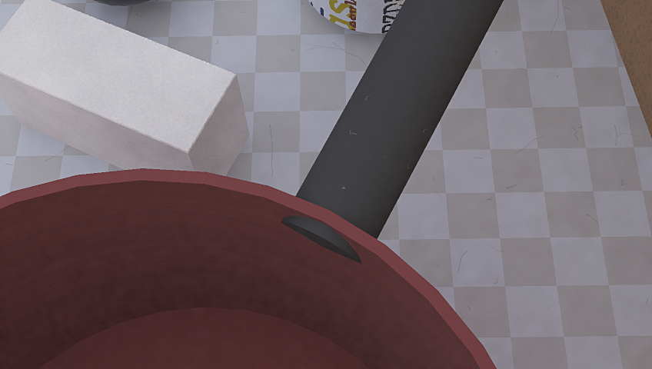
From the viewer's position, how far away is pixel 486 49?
0.308 meters

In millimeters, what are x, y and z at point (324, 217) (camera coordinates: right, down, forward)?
(0, 7, 176)

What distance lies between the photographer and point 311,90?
0.302 m

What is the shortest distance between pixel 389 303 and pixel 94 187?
0.074 metres

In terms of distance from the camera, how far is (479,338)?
0.852 feet

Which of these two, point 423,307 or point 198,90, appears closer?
point 423,307

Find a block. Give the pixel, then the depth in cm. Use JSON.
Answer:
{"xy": [118, 92], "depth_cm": 25.4}

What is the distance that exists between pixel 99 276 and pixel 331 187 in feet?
0.275

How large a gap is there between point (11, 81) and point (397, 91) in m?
0.144

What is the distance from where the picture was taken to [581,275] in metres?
0.268

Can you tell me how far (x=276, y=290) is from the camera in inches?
9.26

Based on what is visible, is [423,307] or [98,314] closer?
[423,307]

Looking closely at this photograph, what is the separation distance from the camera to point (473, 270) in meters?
0.270

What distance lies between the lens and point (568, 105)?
0.974 feet

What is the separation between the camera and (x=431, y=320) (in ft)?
0.569

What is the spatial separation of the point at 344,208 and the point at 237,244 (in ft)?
0.142

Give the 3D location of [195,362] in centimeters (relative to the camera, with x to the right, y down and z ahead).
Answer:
(-4.2, 5.7, 25.4)
